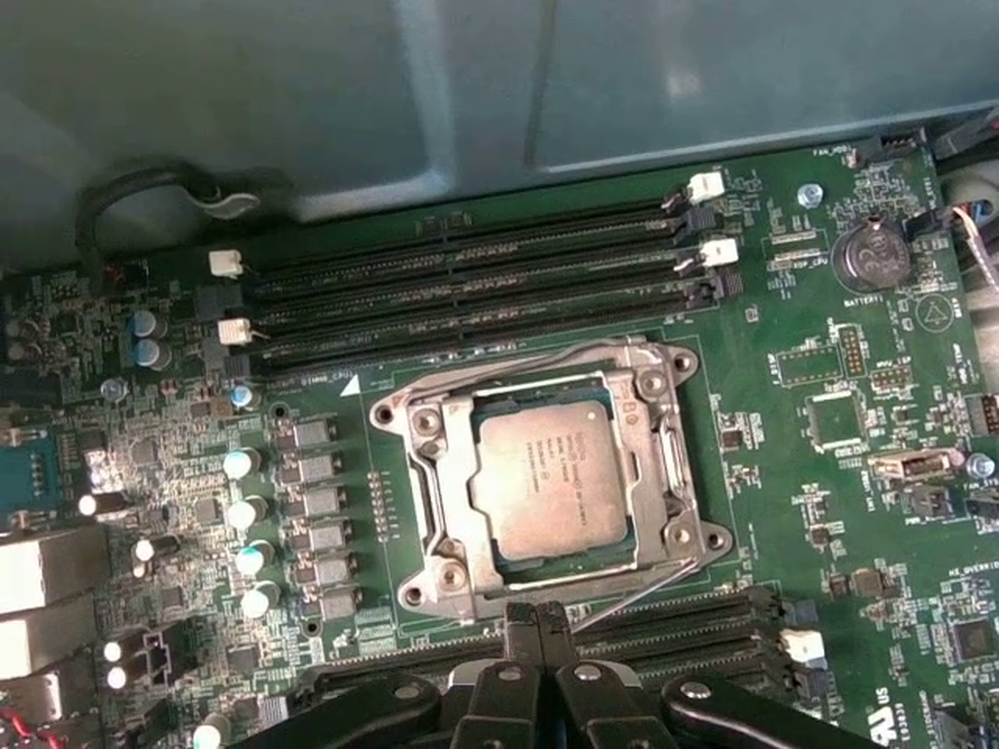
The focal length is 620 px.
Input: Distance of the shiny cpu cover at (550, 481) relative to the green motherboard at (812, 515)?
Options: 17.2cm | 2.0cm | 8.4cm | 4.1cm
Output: 8.4cm
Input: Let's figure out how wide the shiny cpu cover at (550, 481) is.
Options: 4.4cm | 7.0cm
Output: 4.4cm
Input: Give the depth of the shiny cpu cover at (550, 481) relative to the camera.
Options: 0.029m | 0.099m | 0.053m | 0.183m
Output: 0.183m
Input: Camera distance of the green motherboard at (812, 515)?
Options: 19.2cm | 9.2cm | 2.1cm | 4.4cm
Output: 19.2cm
